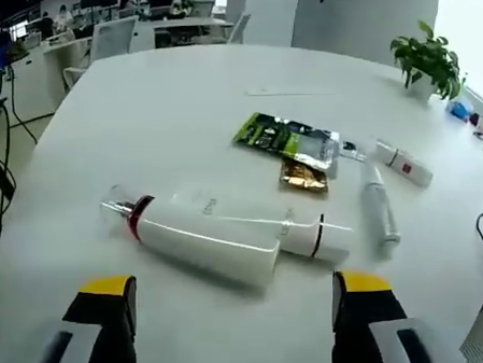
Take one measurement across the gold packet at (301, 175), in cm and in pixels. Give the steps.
Actual size: about 6.2 cm
Edges: (281, 170), (326, 182)
Size in pixels = sqrt((326 - 281)^2 + (182 - 170)^2) = 47 px
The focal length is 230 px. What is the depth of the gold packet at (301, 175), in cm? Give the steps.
Distance = focal length * actual size / size in pixels = 230 * 6.2 / 47 = 30.3 cm
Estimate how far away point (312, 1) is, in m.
2.710
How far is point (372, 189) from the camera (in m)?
0.243
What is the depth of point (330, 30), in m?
2.657
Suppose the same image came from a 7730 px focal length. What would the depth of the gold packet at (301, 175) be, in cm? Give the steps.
Distance = focal length * actual size / size in pixels = 7730 * 6.2 / 47 = 1019.7 cm
